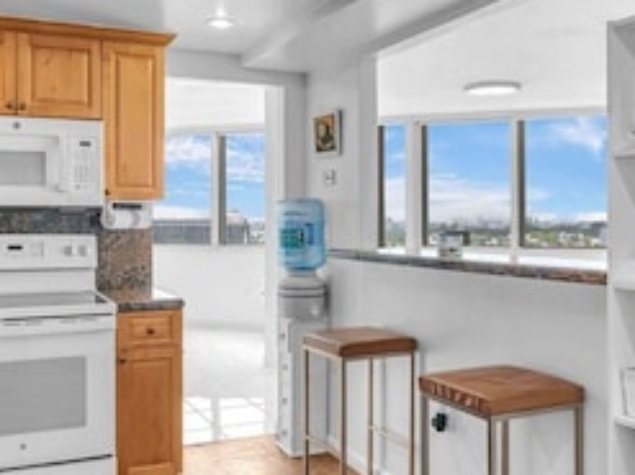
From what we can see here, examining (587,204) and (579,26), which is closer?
(579,26)

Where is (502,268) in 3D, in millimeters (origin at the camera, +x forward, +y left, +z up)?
(2867, -669, -108)

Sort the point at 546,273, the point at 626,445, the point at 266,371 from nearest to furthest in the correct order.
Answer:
the point at 626,445 → the point at 546,273 → the point at 266,371

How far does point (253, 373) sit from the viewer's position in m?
6.47

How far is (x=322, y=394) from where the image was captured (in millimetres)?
4456

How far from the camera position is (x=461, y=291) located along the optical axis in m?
3.30

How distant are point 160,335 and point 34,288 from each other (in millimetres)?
749

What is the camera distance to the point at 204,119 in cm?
811

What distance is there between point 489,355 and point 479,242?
17.3 ft

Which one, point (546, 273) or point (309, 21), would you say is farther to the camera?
point (309, 21)

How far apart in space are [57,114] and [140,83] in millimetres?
451

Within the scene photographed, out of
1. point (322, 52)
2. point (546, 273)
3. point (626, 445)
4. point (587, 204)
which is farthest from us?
point (587, 204)

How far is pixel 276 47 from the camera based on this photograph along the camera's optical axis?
13.3 ft

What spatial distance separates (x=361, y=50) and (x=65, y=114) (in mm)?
1541

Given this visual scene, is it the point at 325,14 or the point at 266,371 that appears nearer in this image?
the point at 325,14

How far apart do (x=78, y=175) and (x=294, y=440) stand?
1.87 metres

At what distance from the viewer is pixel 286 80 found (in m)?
4.75

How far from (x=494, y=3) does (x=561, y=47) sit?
2.38 m

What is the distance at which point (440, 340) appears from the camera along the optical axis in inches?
136

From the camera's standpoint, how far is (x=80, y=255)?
4059 mm

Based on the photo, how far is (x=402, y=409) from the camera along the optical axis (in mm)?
3824

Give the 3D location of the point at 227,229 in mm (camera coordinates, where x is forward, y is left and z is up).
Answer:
(8490, 979, 93)

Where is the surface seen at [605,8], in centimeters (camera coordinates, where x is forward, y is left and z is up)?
(432, -159, 127)
